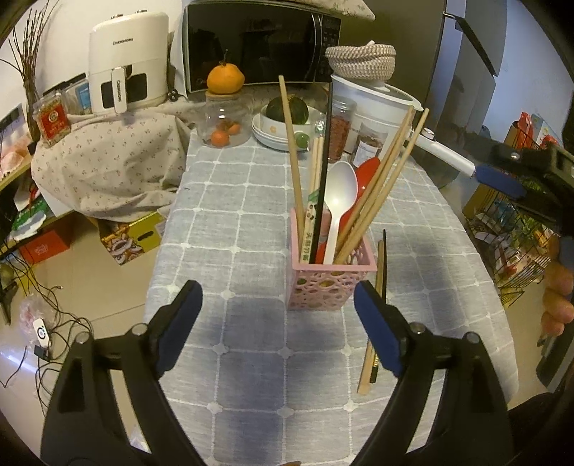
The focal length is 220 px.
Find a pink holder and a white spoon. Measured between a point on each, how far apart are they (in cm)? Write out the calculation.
Pink holder: at (319, 287), depth: about 20.4 cm
White spoon: at (341, 188), depth: about 21.4 cm
Difference across the image: about 10.0 cm
Depth difference = 21.4 - 20.4 = 1.0 cm
Straight-line distance = sqrt(difference across the image^2 + depth difference^2) = sqrt(10.0^2 + 1.0^2) = 10.0 cm
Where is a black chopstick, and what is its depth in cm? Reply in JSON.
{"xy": [315, 241], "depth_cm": 22.6}
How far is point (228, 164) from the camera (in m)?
0.431
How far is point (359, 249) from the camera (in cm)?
20.9
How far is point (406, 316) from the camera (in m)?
0.244
